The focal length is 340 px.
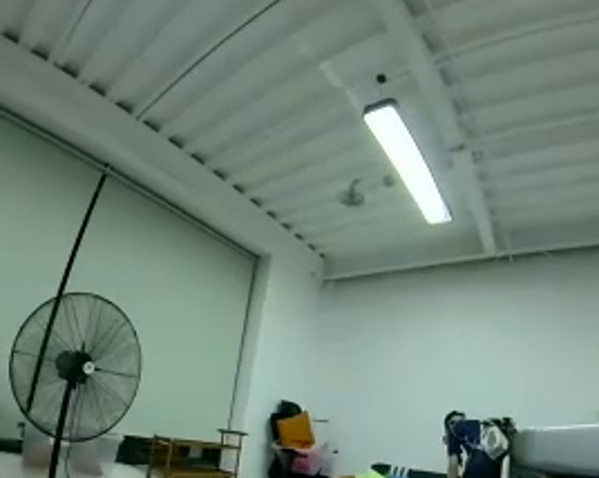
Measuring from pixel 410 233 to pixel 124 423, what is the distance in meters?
3.16

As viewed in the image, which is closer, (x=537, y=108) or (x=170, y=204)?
(x=537, y=108)

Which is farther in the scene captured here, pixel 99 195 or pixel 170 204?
pixel 170 204

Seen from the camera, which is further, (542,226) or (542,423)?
(542,226)

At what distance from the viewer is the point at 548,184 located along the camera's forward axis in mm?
2473

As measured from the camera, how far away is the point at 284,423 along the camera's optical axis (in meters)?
2.75

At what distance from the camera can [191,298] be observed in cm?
282.7

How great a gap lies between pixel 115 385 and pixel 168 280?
1261mm

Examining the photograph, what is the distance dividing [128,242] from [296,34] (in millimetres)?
1860

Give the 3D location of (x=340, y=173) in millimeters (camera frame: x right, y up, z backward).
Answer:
(339, 547, -2866)

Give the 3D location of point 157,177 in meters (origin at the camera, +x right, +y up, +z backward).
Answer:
(-1.112, 0.527, -2.628)

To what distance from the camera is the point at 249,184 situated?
3146 millimetres

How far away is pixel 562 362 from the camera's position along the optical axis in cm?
244.1

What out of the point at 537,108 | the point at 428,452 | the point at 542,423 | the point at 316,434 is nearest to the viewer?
the point at 537,108

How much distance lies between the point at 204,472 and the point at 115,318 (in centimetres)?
137.8

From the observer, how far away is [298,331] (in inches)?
141.04

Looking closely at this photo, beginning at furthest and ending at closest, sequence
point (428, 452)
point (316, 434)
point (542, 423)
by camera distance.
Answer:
point (316, 434)
point (428, 452)
point (542, 423)

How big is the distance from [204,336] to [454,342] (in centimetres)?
239.2

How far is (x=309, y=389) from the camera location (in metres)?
3.51

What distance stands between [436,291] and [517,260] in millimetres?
868

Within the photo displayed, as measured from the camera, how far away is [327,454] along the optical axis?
2.82 metres

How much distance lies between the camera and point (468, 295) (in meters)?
3.24

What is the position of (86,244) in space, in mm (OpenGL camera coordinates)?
(-1538, 25, -2219)
